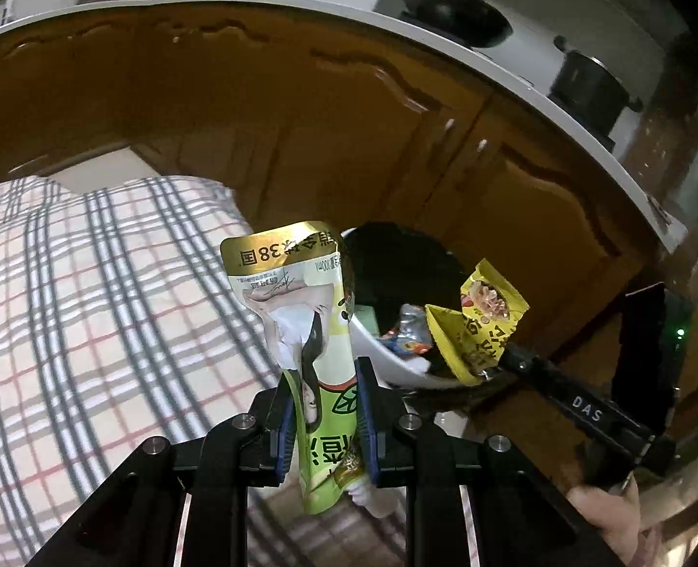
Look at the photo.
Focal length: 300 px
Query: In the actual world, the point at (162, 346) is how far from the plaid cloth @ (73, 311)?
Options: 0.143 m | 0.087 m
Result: 0.087 m
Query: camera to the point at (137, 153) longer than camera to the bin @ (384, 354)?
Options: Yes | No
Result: Yes
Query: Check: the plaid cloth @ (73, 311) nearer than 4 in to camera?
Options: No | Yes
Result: No
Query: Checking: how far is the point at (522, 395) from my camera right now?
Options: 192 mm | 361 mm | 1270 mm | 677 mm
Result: 677 mm
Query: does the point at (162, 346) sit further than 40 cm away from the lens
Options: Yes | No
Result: No
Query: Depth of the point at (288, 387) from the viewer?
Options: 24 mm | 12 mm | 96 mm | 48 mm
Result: 96 mm
